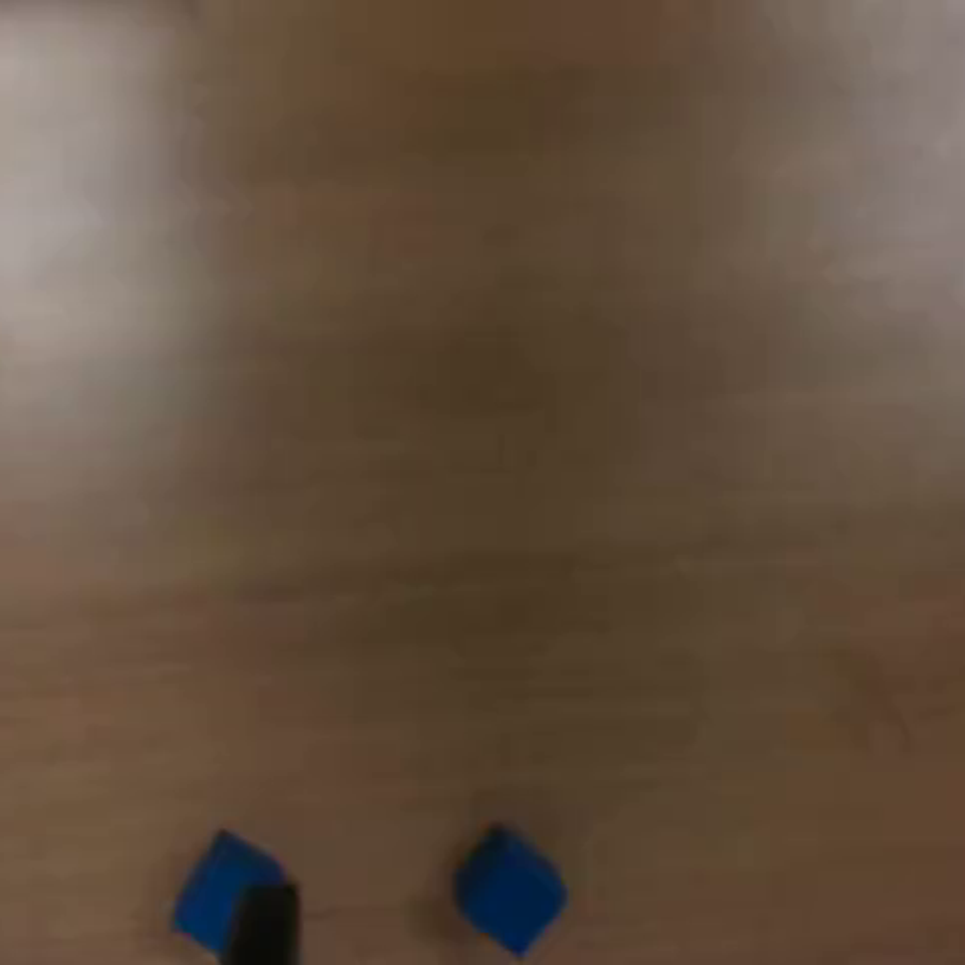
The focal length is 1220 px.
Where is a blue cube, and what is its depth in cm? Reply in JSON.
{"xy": [509, 889], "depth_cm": 39.1}
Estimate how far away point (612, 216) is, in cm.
40.7
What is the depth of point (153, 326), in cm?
39.8
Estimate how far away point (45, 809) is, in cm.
40.2
